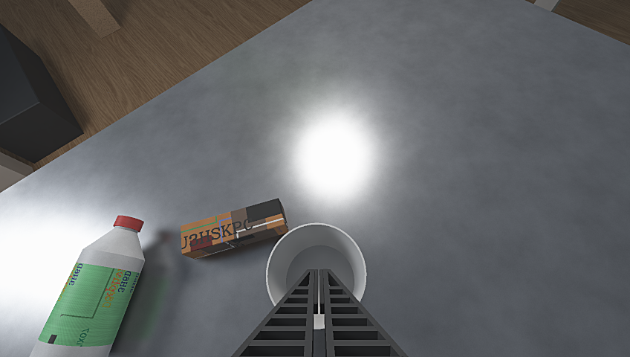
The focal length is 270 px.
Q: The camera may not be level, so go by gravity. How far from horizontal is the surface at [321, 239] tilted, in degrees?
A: 83
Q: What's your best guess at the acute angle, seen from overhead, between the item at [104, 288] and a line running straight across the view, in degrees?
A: 82
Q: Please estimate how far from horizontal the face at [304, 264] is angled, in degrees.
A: 0
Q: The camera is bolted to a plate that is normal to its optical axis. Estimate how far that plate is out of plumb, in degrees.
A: 64
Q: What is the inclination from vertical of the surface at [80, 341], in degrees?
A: 45
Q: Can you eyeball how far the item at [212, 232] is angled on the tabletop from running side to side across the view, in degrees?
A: 15
